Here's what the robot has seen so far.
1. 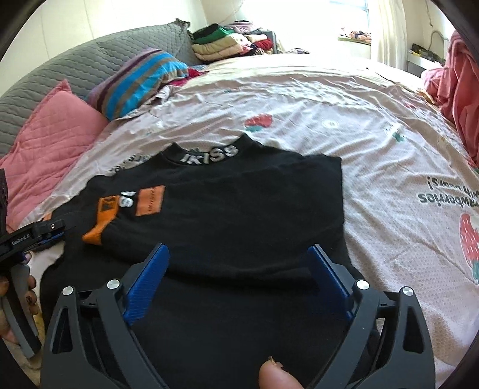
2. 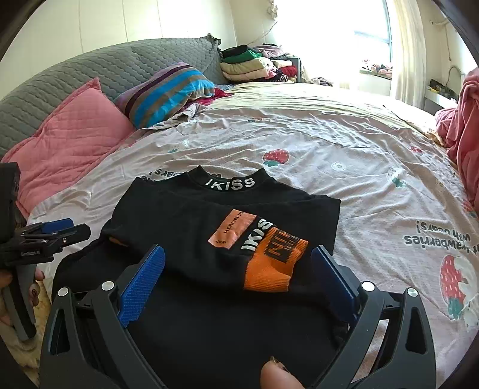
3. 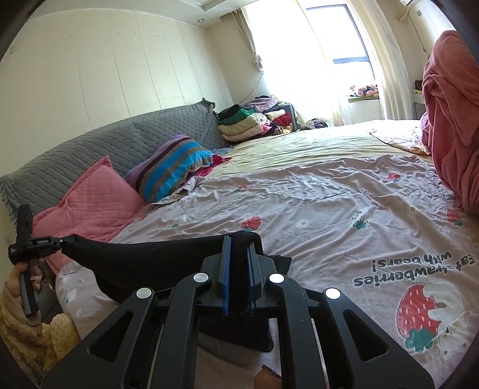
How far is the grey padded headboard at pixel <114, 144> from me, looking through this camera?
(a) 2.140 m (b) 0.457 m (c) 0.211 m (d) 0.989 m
(d) 0.989 m
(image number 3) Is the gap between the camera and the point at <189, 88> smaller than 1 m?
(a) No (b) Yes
(a) No
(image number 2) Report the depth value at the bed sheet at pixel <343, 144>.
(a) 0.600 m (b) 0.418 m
(b) 0.418 m
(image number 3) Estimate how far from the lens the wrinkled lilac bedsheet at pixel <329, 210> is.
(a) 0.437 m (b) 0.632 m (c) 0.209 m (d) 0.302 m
(a) 0.437 m
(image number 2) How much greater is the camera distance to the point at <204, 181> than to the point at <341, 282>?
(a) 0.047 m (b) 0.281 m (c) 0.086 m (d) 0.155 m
(b) 0.281 m
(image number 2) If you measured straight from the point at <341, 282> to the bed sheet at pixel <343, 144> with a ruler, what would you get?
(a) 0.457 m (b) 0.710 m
(a) 0.457 m
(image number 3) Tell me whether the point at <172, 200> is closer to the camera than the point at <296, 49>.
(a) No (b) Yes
(b) Yes
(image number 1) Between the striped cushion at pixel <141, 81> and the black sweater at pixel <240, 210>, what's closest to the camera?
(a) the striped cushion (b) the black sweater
(b) the black sweater
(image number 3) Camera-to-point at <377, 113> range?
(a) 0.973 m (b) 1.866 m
(b) 1.866 m
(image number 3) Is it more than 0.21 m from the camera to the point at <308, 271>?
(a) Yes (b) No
(a) Yes
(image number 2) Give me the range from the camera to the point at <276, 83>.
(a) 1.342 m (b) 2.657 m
(a) 1.342 m
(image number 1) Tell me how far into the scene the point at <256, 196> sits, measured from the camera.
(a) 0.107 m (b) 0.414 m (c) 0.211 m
(c) 0.211 m
